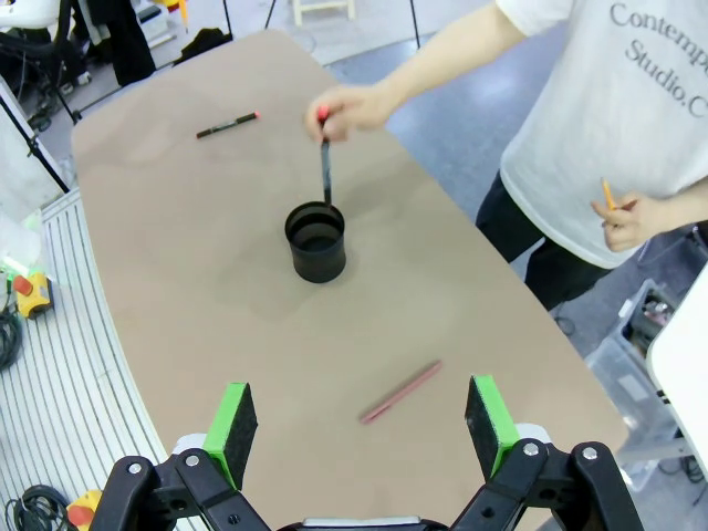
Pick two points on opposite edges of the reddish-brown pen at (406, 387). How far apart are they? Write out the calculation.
Physical size ≈ 13.9 cm
Opposite edges: (362, 421), (441, 361)
Apparent size = sqrt((441 - 362)^2 + (421 - 361)^2) = 99 px
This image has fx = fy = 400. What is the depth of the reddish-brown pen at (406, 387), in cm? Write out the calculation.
Depth = focal length * physical size / apparent size = 400 * 13.9 / 99 = 56.2 cm
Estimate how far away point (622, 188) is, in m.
0.526
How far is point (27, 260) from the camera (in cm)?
73.3
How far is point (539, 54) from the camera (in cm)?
239.0
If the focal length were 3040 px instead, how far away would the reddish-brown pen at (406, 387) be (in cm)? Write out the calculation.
Depth = focal length * physical size / apparent size = 3040 * 13.9 / 99 = 426.8 cm
